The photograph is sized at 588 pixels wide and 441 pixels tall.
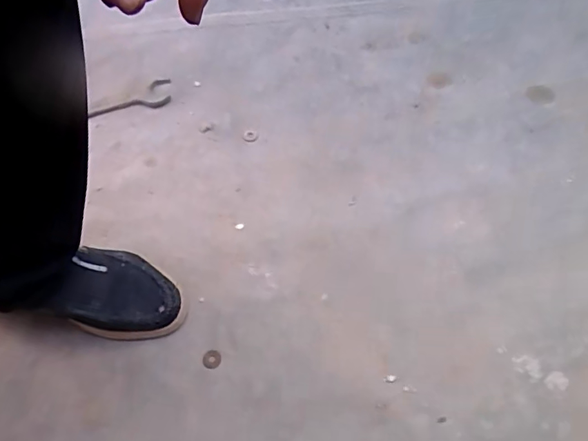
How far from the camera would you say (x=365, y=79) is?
76.2 cm

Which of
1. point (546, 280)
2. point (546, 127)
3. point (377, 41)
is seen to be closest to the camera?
point (546, 280)

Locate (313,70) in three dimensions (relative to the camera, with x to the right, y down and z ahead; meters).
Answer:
(0.030, -0.240, 0.757)

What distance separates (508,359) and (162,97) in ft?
2.012

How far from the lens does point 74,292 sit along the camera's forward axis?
521mm

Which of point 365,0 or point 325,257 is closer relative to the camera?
point 325,257

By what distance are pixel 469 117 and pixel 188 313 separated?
0.490m

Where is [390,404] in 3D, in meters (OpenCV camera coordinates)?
(0.109, 0.208, 0.533)

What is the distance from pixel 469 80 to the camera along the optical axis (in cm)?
74.6

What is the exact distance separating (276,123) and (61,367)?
17.00 inches

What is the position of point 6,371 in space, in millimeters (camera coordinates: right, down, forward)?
(-326, 170, 534)

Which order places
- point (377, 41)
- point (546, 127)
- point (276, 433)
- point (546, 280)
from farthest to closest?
1. point (377, 41)
2. point (546, 127)
3. point (546, 280)
4. point (276, 433)

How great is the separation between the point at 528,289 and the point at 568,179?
0.185 m

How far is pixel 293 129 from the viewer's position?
2.332ft

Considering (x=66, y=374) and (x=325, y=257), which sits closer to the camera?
(x=66, y=374)

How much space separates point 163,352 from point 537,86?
68.0cm

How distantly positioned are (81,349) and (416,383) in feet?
1.283

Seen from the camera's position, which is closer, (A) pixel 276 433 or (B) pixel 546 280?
(A) pixel 276 433

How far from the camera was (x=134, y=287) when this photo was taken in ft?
1.822

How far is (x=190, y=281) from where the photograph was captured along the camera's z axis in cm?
60.3

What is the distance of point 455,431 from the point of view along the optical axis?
519 millimetres

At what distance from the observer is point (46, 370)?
0.534 metres

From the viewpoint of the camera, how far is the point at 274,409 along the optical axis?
52.8cm
